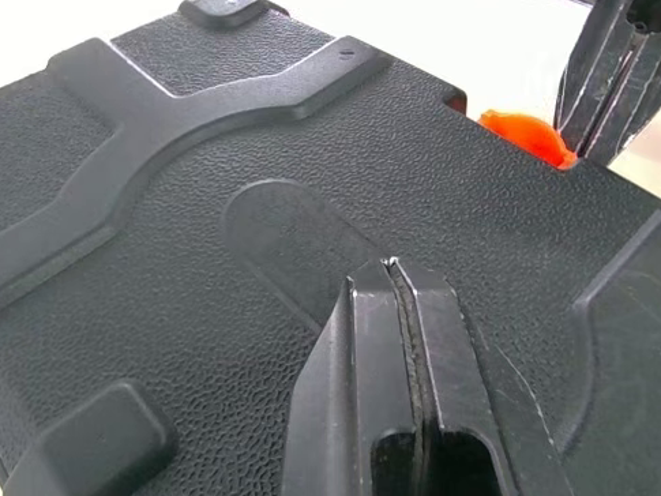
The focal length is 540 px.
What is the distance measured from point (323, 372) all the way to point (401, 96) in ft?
0.337

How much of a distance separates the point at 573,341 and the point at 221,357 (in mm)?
69

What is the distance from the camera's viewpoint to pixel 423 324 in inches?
2.82

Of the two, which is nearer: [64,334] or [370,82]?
[64,334]

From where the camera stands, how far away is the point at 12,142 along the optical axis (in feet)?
0.511

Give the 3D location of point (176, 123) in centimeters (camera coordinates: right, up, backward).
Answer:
(-4.3, 3.5, -15.2)

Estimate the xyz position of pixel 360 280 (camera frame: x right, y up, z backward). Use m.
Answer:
(0.005, -0.005, -0.085)

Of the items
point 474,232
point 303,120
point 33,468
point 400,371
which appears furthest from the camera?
point 303,120

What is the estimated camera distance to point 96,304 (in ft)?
0.372

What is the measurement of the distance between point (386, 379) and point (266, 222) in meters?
0.068

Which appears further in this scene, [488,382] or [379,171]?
[379,171]

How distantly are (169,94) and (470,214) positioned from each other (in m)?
0.096

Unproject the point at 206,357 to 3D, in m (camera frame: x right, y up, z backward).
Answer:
(-0.024, -0.021, -0.104)

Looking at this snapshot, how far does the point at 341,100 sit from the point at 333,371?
0.101 m

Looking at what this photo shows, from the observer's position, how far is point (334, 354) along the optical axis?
0.069 metres

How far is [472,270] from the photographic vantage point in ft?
0.376

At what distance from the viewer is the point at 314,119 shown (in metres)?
0.146

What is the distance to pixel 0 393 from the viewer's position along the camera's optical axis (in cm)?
11.0

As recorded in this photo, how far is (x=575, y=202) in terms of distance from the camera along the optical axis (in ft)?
0.408

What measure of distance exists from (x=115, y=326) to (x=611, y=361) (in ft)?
0.324

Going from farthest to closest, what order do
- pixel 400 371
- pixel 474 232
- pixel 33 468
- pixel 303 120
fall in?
pixel 303 120
pixel 474 232
pixel 33 468
pixel 400 371

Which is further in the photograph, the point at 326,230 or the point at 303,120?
the point at 303,120

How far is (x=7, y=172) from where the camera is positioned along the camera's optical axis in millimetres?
146
